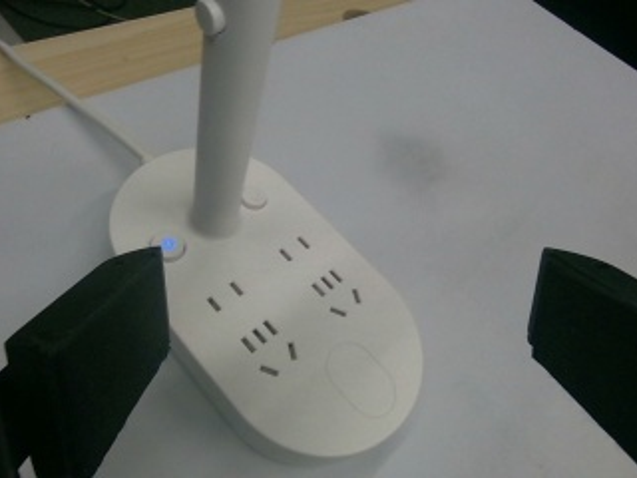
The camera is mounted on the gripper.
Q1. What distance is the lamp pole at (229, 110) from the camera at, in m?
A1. about 0.149 m

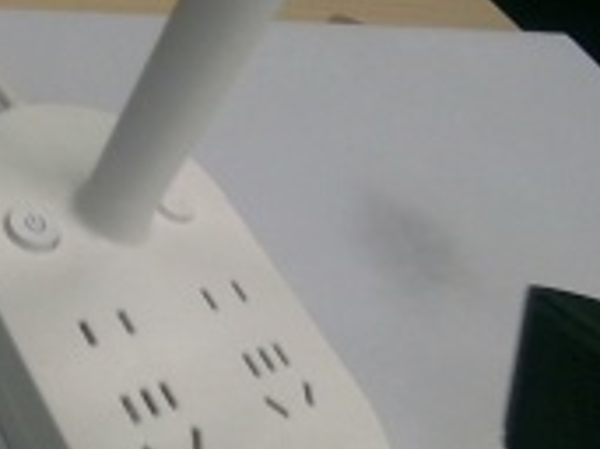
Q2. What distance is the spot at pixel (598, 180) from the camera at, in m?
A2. about 0.522 m

